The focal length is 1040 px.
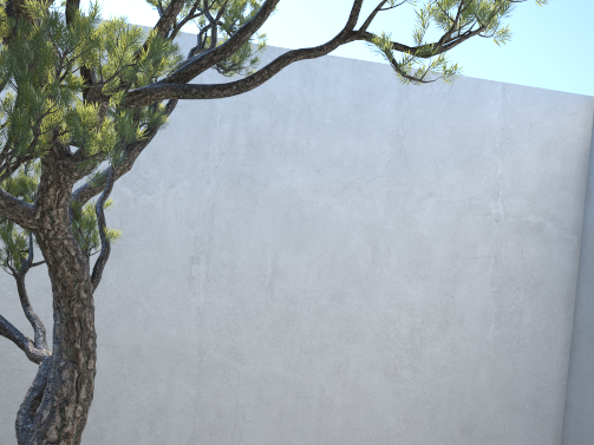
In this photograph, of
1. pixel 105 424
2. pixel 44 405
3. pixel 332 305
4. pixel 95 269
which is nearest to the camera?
pixel 44 405

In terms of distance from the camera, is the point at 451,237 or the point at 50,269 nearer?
the point at 50,269

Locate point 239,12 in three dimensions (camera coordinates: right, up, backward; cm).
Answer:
(-22, 77, -403)

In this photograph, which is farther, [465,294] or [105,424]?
[465,294]

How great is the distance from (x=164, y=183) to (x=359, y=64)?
53.6 inches

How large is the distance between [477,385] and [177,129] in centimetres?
235

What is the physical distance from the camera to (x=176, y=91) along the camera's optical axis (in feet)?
7.98

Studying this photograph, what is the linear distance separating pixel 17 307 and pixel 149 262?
78cm

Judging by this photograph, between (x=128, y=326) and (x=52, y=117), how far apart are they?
379cm

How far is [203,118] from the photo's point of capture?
19.9ft

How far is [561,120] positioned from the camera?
260 inches

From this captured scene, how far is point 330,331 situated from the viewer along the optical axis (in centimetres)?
613

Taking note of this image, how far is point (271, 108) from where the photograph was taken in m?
6.17

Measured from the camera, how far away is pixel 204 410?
5903 millimetres

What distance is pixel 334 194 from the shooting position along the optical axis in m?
6.22

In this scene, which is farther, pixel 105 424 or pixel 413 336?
pixel 413 336

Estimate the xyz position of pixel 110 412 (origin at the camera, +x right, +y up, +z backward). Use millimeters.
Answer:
(-1052, -1064, -5774)

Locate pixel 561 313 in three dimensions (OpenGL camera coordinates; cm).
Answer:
(163, -56, -650)

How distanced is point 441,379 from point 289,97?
1.90 m

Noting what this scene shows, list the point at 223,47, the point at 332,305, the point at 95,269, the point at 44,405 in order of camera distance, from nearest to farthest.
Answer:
the point at 223,47 → the point at 44,405 → the point at 95,269 → the point at 332,305

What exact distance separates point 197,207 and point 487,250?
178cm

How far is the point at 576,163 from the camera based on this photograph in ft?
21.7

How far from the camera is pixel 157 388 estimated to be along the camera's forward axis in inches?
230
